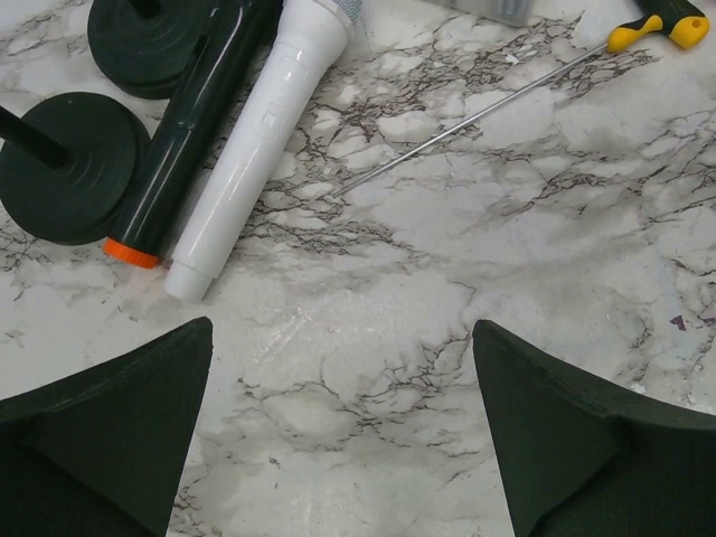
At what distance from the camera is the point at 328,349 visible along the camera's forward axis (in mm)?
276

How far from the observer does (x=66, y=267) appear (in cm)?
30.7

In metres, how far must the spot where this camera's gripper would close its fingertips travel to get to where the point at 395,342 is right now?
0.13

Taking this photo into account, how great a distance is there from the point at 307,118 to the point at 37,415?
0.880 ft

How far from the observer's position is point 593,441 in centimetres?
7.3

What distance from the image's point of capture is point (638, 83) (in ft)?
0.92

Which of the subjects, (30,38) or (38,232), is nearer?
(38,232)

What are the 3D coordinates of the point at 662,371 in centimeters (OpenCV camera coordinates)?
(17.4, 5.7, 25.0)

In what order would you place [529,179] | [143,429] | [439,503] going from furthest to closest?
1. [529,179]
2. [439,503]
3. [143,429]

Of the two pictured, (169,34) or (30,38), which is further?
(30,38)

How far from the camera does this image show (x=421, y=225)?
28.2 centimetres

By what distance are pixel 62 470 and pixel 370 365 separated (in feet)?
0.68

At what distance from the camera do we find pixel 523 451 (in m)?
0.10

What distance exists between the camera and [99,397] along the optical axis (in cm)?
8.5

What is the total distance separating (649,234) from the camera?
0.865ft

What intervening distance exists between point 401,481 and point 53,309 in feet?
0.86

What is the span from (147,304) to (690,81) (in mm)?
383

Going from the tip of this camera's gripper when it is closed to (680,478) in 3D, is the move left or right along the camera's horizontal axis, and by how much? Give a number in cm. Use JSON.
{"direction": "right", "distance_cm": 4.7}

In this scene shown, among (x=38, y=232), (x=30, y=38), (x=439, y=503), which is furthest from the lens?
(x=30, y=38)

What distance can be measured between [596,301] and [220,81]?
0.27 meters

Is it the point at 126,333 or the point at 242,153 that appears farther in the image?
the point at 126,333

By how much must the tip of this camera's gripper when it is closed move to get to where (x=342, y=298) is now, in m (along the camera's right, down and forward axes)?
(-0.005, -0.003, 0.131)

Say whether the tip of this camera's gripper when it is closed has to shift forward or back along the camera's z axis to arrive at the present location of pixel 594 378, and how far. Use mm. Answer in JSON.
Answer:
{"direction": "back", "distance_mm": 55}

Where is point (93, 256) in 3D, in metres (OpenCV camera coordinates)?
(-0.189, -0.012, 0.306)

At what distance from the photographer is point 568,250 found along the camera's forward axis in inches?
10.55

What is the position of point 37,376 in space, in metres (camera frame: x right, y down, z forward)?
(-0.222, 0.070, 0.297)

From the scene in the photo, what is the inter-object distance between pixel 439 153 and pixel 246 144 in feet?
0.40
